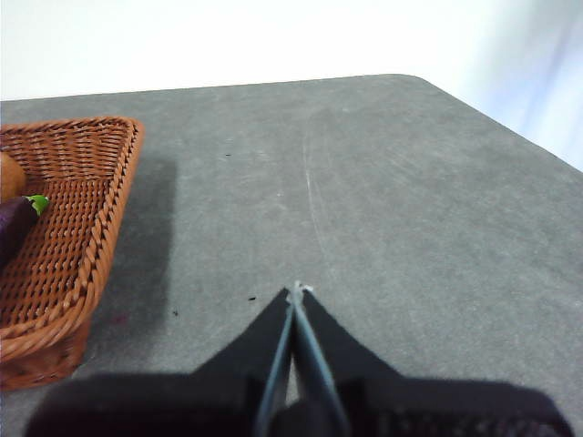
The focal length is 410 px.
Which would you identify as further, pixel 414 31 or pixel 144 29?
pixel 414 31

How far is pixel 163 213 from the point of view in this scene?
37.8 cm

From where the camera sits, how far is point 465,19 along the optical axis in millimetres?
705

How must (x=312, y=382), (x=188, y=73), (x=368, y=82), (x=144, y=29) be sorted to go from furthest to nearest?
(x=368, y=82) → (x=188, y=73) → (x=144, y=29) → (x=312, y=382)

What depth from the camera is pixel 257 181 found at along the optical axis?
42.8 centimetres

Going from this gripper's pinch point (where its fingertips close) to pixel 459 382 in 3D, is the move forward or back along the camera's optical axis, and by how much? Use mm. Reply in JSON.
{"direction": "back", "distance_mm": 76}

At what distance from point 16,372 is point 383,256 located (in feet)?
0.820

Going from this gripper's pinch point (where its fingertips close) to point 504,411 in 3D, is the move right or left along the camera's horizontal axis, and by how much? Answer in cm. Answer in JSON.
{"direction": "right", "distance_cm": 2.7}

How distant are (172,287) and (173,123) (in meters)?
0.329

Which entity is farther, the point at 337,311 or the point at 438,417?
the point at 337,311

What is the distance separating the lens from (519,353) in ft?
0.833

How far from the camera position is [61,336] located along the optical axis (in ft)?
0.619

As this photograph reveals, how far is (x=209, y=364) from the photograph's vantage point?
82 mm

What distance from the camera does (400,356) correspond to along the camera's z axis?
25.2 centimetres

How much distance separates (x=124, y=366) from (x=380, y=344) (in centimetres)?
15.6

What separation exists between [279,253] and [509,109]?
709mm

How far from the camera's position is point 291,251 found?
13.15 inches

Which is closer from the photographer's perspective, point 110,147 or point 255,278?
point 255,278

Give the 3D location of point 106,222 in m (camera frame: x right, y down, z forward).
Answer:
(-0.119, 0.003, 0.255)

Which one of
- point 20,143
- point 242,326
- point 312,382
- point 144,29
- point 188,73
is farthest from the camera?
point 188,73

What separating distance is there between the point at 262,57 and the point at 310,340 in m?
0.653

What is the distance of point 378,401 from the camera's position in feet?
0.177

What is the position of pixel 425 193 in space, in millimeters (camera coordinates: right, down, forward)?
(127, -24, 410)

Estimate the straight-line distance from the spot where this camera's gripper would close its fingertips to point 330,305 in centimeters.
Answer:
15.8

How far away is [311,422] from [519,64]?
88.5 cm

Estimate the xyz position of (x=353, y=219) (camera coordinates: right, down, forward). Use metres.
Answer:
(0.050, 0.002, 0.372)

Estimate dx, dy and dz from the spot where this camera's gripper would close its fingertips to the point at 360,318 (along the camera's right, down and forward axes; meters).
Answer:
(0.041, 0.042, 0.142)
